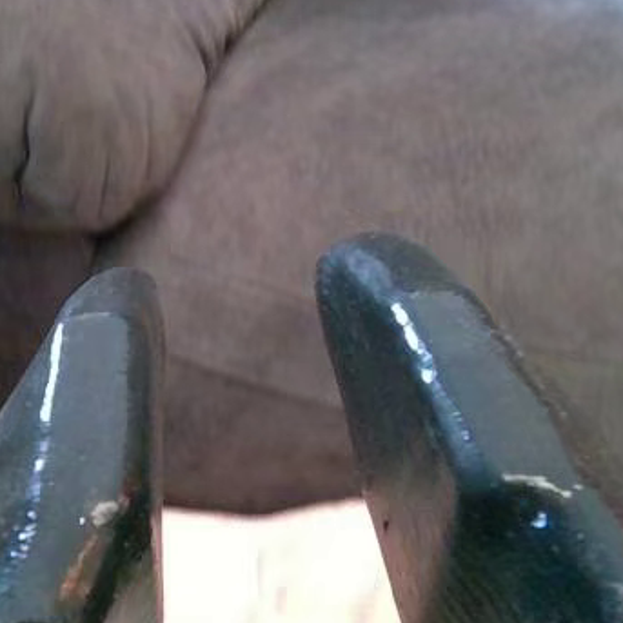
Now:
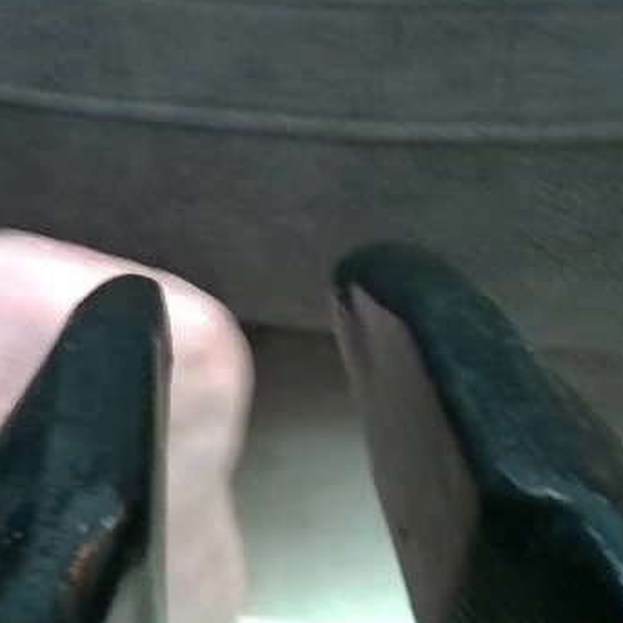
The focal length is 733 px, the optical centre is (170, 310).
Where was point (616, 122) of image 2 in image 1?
out of view
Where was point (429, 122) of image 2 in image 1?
out of view
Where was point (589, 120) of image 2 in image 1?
out of view
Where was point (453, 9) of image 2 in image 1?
out of view
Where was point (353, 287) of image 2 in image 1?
on the gripper
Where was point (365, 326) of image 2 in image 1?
on the gripper
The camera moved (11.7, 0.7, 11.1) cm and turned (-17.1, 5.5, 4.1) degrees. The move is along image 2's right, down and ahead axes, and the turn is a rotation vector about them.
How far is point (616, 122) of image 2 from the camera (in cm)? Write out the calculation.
Same point in image 1: out of view, so can't triangulate
Estimated depth ≈ 20.2 cm
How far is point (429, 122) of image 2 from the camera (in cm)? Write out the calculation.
Same point in image 1: out of view, so can't triangulate
Estimated depth ≈ 20.8 cm
